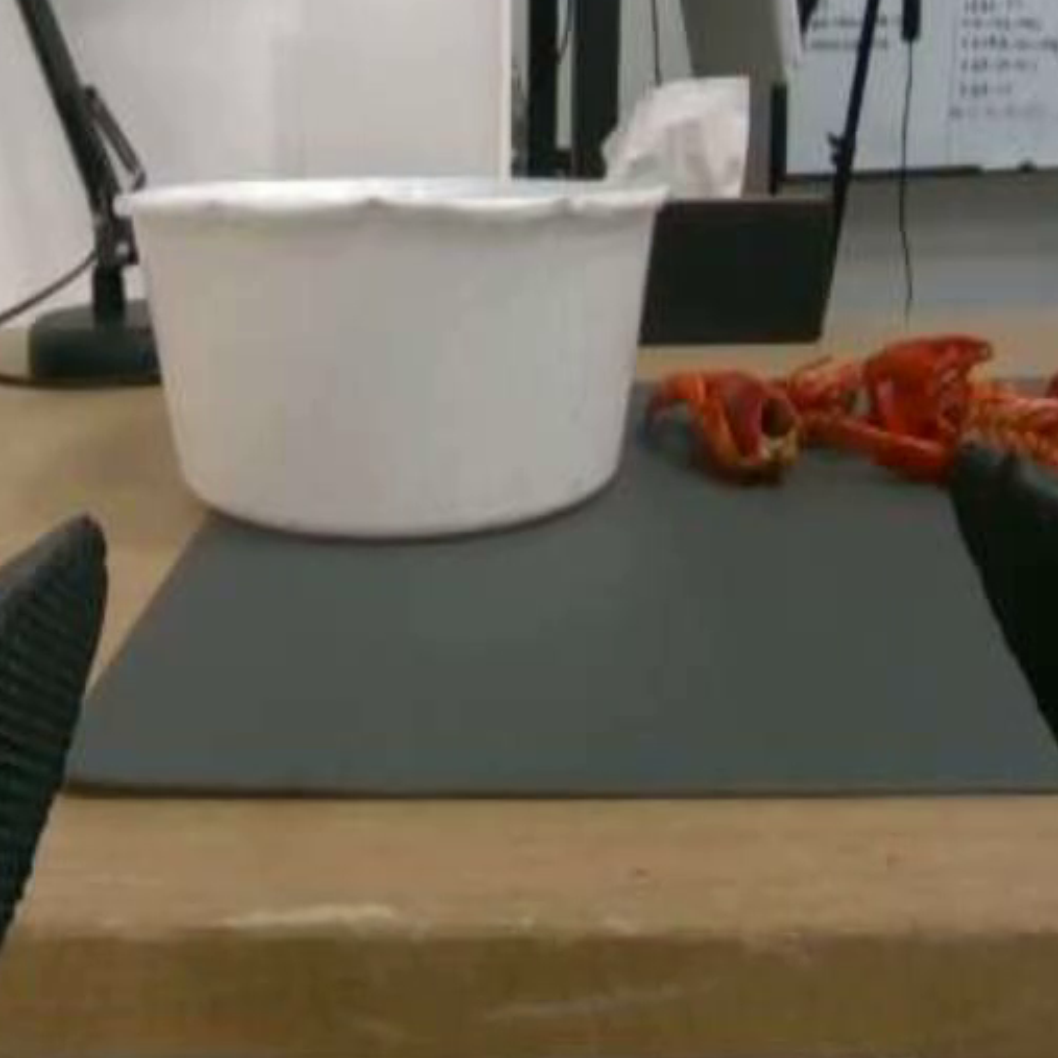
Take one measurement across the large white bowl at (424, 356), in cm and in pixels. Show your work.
True size: about 17.3 cm
Endpoints: (161, 360), (635, 354)
Apparent size = sqrt((635 - 161)^2 + (360 - 354)^2) = 474 px
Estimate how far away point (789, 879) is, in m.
0.184
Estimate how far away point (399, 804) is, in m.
0.209
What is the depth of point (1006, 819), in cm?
19.8
